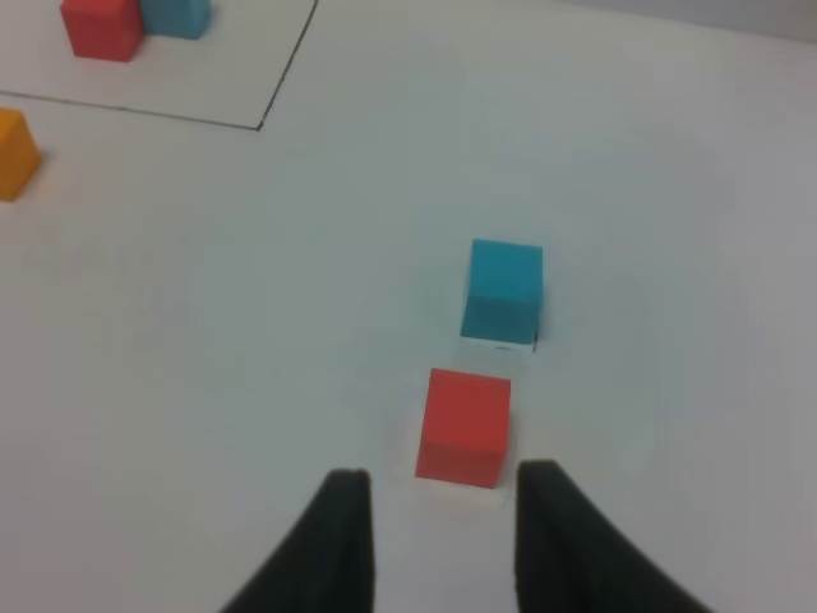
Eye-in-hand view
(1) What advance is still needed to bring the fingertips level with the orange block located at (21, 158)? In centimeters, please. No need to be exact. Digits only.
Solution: 37
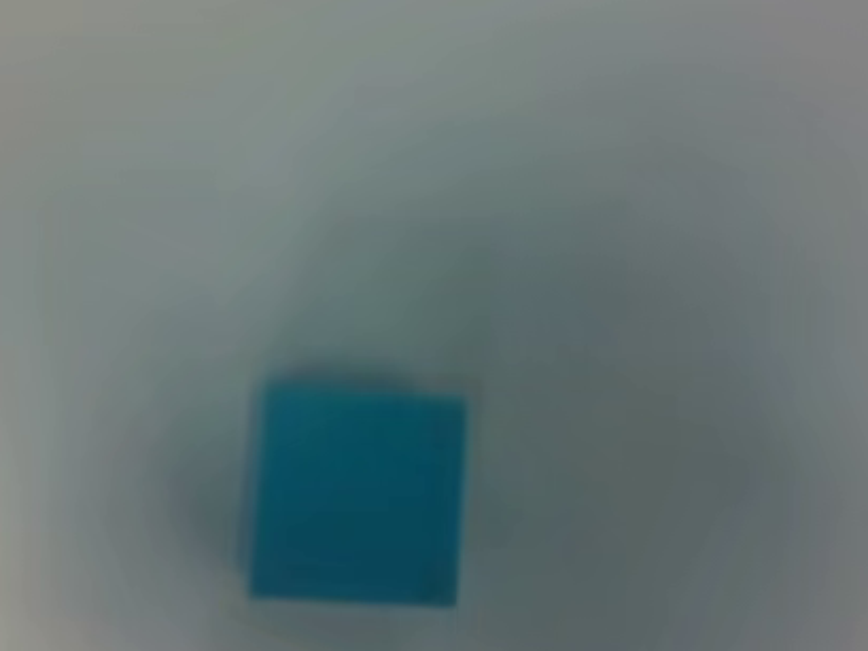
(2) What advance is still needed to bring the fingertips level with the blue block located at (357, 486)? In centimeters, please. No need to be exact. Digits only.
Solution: 11
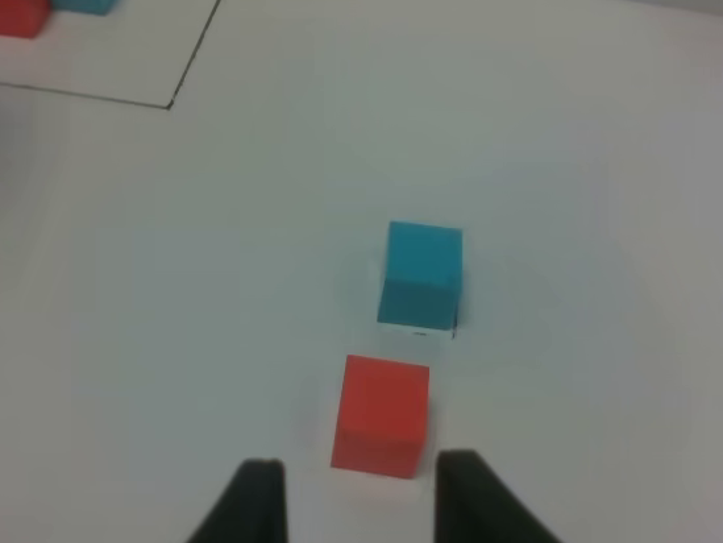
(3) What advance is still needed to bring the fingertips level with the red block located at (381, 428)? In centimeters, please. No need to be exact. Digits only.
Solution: 19
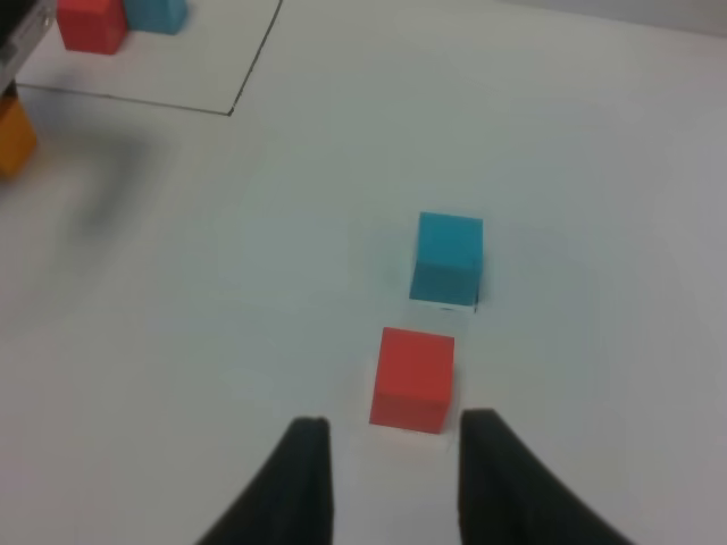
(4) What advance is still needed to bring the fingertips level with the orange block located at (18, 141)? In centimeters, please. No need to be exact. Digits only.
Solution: 37
